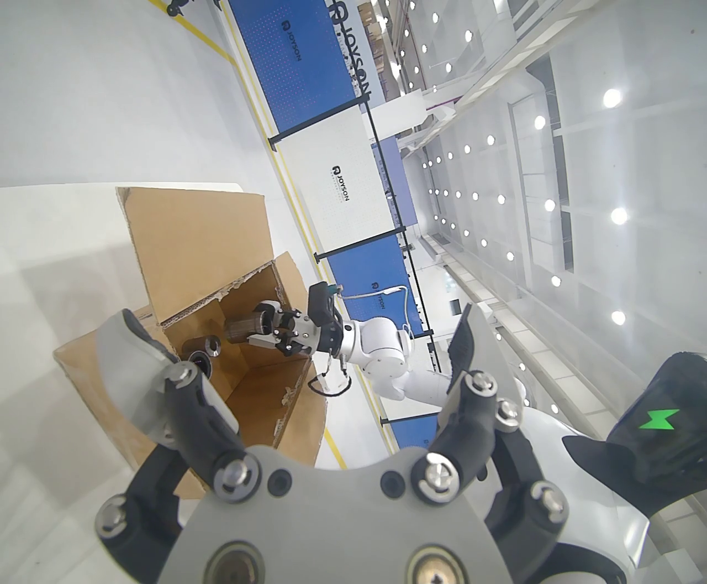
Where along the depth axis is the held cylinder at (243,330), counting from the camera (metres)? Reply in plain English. 0.46 m.
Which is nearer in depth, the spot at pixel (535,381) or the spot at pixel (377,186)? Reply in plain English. The spot at pixel (377,186) is closest.
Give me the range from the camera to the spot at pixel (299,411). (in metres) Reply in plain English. About 0.46 m from the camera.
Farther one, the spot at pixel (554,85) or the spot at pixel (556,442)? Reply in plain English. The spot at pixel (554,85).
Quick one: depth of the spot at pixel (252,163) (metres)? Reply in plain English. Somewhere near 2.37 m.
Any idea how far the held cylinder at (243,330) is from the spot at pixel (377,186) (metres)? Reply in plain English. I get 2.76 m.
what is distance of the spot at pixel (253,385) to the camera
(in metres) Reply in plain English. Roughly 0.53 m from the viewpoint.
